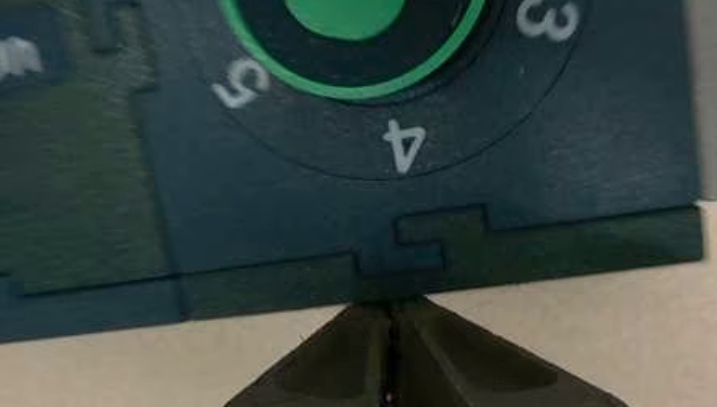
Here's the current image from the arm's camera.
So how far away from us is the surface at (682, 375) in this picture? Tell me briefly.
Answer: Approximately 209mm.
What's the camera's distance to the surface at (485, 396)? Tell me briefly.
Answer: Around 88mm.
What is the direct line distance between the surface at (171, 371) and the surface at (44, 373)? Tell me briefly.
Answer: About 53mm.
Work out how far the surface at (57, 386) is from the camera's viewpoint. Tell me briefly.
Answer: Depth: 262mm.
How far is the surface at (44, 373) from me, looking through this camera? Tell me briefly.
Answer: Maybe 261mm.
